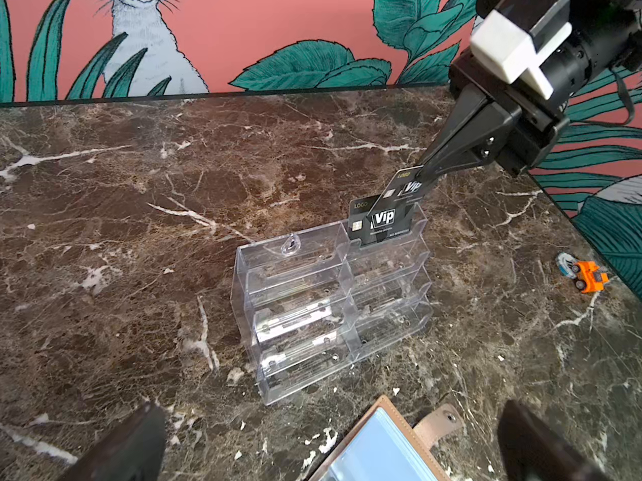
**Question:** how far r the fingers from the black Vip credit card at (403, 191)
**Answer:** 25.4cm

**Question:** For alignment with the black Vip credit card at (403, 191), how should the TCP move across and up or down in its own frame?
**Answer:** right by 7.1cm; down by 3.2cm

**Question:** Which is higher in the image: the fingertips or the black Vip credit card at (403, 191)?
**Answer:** the black Vip credit card at (403, 191)

